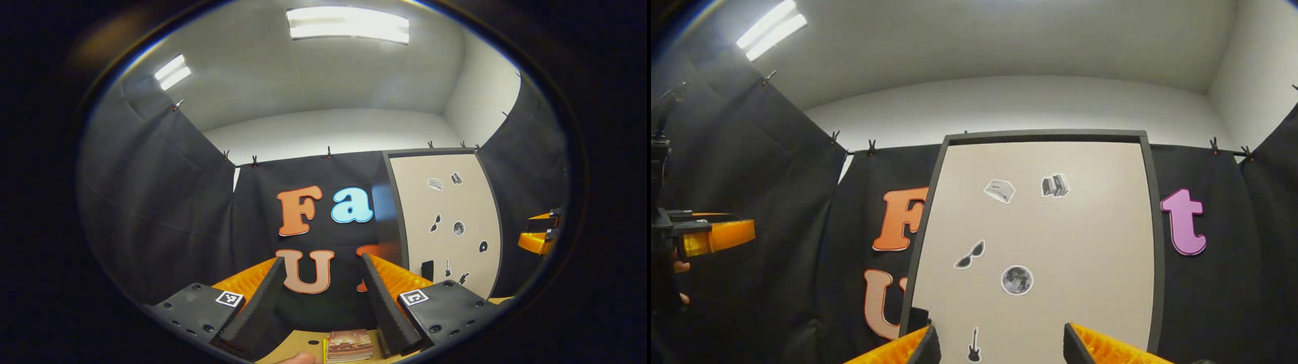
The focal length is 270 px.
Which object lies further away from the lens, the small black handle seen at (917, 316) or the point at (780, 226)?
point at (780, 226)
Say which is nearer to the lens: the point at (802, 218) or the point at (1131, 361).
point at (1131, 361)
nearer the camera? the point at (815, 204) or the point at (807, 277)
point at (807, 277)
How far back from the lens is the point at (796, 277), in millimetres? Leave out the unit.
738
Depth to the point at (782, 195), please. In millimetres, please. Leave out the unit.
894
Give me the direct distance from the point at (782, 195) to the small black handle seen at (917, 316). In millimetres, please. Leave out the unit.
931
